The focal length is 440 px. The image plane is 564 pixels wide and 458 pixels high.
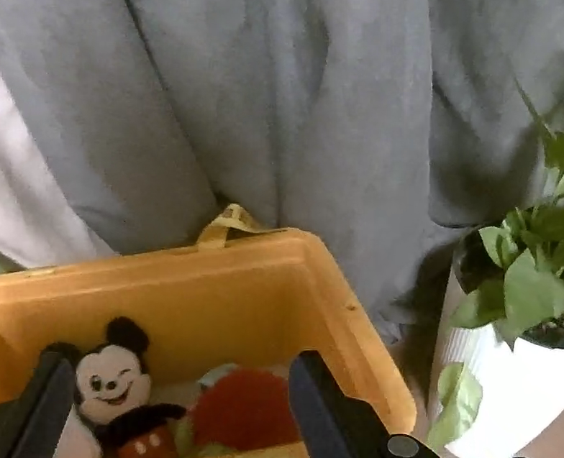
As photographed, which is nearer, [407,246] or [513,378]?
[513,378]

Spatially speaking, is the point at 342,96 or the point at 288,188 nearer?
the point at 342,96

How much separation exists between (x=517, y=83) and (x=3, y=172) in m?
0.40

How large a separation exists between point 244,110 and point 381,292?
195 mm

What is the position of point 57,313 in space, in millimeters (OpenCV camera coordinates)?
(-170, 66, 304)

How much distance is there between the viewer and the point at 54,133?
1.100 ft

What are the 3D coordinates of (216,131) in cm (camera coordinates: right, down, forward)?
(-4.4, -6.9, 30.4)

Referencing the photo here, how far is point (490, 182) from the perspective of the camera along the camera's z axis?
37.4 centimetres

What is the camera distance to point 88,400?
27.8cm

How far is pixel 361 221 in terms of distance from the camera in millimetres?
324

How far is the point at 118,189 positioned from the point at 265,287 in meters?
0.13

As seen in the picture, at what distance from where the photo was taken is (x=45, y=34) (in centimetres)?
22.3

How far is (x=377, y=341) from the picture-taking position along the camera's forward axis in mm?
244

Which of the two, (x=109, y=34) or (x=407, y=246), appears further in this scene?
(x=407, y=246)

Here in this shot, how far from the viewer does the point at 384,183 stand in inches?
11.91

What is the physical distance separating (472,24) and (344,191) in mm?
168

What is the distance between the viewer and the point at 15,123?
0.33 meters

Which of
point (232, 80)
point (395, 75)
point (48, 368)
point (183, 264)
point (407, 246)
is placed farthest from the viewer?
point (407, 246)

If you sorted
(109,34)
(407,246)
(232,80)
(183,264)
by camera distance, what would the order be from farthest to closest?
1. (407,246)
2. (183,264)
3. (232,80)
4. (109,34)

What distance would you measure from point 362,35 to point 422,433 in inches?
12.04

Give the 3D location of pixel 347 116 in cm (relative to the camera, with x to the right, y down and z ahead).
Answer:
(4.2, -6.8, 26.4)

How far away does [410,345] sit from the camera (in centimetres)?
42.4

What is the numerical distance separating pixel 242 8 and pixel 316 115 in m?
0.09
